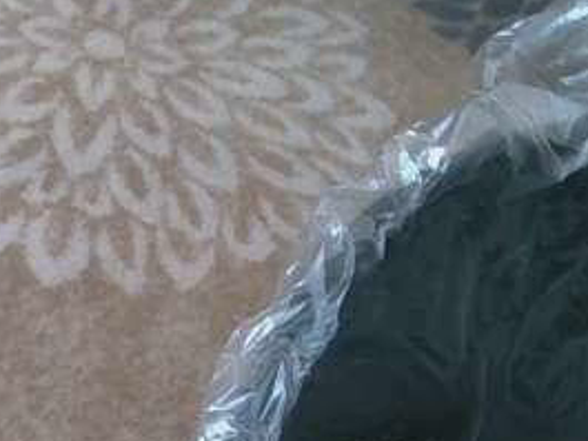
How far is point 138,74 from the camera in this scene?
652 millimetres

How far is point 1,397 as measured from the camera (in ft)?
1.501

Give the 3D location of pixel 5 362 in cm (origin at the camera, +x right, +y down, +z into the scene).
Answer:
(-16.2, 7.9, 47.1)

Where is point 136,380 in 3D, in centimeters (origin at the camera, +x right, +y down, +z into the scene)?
(-9.1, 9.2, 49.5)

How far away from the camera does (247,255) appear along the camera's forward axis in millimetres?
581

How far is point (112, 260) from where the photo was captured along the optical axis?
541 mm

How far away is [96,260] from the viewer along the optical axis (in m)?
0.537

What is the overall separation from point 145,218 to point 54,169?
69 millimetres

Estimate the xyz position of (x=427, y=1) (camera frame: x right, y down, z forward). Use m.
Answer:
(0.112, -0.189, 0.828)

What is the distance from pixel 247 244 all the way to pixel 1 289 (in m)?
0.167

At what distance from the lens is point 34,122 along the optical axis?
589mm

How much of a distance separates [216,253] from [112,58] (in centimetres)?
18.2

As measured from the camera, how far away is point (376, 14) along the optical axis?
792 mm

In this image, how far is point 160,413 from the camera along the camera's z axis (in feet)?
1.598

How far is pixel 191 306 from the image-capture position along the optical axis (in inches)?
21.26

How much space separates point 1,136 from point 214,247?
0.526 feet
